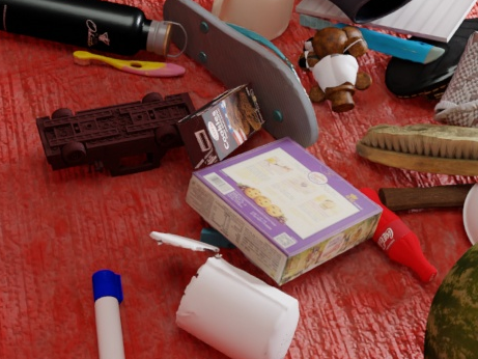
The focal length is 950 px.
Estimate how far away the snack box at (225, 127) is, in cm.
102.9
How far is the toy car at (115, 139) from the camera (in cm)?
103.3
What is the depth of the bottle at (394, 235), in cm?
99.9
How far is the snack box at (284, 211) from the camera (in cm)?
97.5
